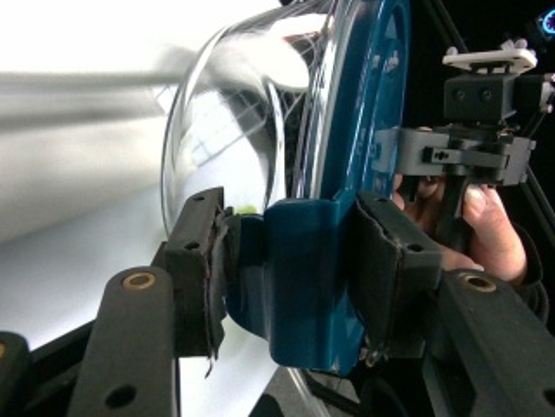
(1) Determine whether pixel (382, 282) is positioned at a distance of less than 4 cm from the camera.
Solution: no
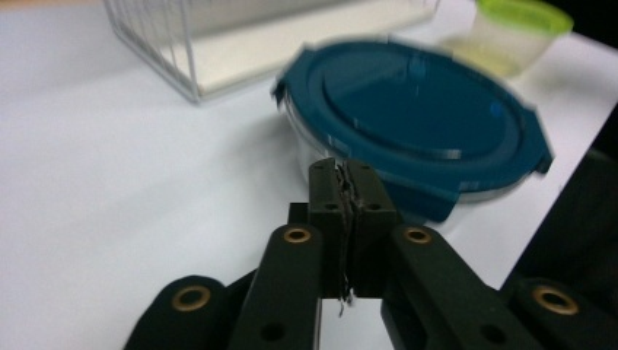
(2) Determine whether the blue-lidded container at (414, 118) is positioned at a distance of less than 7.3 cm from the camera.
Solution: no
